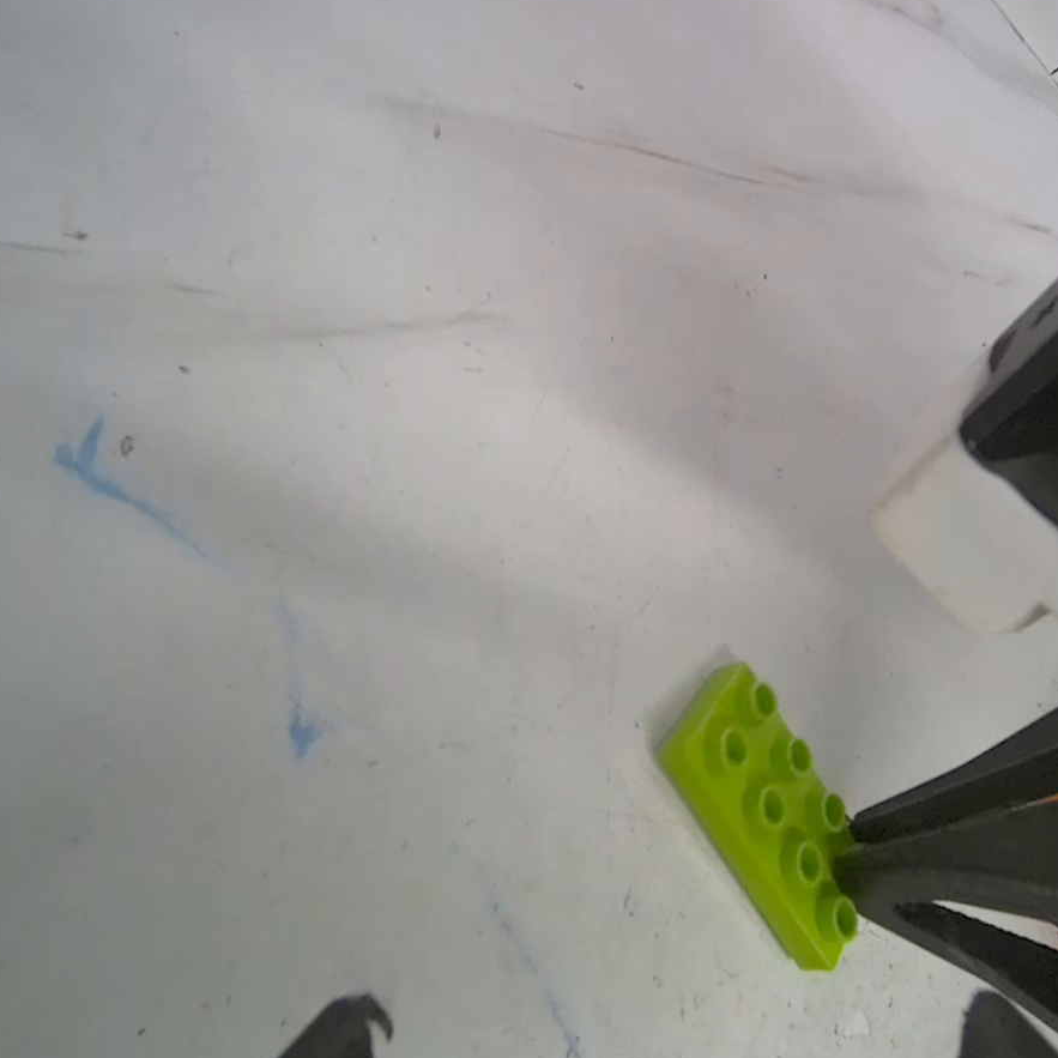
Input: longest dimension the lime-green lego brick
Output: roughly 6.8 cm
